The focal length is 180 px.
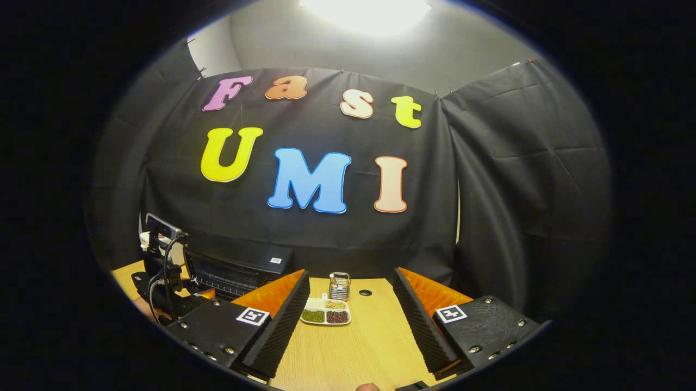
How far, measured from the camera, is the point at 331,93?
81.1cm

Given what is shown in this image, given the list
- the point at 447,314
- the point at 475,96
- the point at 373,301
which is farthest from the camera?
the point at 475,96

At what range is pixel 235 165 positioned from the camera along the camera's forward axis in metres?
0.670

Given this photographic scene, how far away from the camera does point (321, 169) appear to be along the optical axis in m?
0.751

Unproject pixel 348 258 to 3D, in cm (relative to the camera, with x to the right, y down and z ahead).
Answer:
(-0.6, 30.4, 75.4)

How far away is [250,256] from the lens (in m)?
0.447

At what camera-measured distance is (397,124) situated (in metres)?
0.873

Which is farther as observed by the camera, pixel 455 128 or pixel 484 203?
pixel 455 128

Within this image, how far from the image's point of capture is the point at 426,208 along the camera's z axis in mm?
849

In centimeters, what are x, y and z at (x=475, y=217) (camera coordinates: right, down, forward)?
(65.7, 10.6, 73.6)

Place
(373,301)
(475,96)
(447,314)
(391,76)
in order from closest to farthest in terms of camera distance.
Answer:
(447,314), (373,301), (475,96), (391,76)

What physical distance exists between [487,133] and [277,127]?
3.675 feet

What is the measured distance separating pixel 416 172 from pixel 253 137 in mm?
847

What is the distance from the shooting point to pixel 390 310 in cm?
48.2

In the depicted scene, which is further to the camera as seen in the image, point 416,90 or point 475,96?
point 416,90

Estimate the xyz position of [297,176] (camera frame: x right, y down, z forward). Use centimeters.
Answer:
(-22.8, -11.6, 72.8)

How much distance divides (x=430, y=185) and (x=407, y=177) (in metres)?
0.148

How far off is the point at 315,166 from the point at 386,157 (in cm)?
35.5

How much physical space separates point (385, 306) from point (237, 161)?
3.060 feet

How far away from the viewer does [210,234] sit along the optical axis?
2.027 ft

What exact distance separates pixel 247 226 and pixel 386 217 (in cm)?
64.7

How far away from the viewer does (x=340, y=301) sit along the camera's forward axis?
513mm
